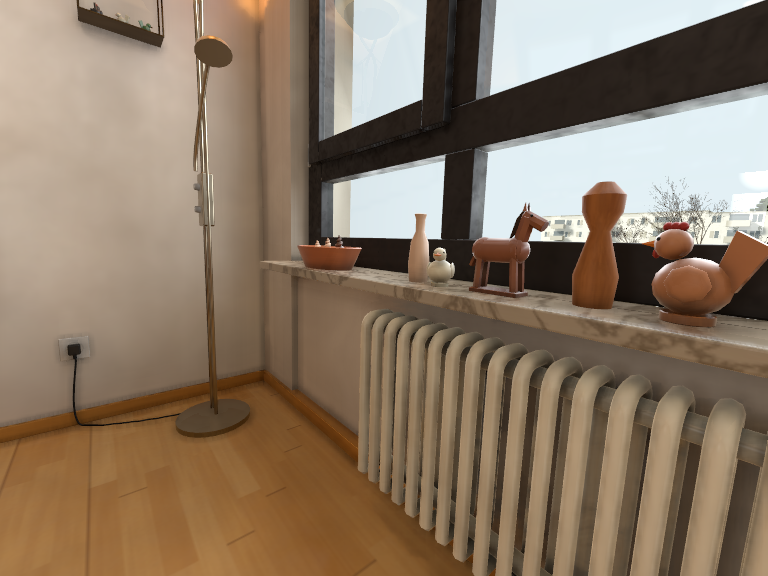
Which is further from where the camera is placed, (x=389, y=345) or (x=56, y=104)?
(x=56, y=104)

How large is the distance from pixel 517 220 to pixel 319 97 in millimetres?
1028

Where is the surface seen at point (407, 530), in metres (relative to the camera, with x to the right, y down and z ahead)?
(0.060, 0.624, 0.871)

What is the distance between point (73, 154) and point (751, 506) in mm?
1938

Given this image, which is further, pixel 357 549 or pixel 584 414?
pixel 357 549

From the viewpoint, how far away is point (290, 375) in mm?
1532

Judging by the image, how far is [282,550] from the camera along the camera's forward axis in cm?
80.4

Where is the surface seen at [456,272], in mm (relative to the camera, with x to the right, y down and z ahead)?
(189, -40, 882)

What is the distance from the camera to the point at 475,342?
674mm

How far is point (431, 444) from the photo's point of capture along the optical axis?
70.0cm

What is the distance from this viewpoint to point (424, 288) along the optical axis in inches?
27.64

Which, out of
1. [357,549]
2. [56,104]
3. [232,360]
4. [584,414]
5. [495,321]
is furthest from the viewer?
[232,360]

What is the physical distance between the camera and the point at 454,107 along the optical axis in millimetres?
857

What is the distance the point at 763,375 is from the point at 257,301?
1.700 metres

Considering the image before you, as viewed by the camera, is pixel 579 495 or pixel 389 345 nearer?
pixel 579 495

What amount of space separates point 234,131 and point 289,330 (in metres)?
0.936

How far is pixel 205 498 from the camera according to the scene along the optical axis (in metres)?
0.956

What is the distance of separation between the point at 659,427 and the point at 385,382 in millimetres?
512

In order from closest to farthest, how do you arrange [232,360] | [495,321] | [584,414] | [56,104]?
[584,414]
[495,321]
[56,104]
[232,360]

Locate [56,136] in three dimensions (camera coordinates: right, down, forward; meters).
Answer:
(-1.138, -0.527, 1.178)

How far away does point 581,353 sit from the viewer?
61.6 cm

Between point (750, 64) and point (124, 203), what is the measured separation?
1740 millimetres

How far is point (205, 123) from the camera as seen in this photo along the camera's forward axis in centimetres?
119.5
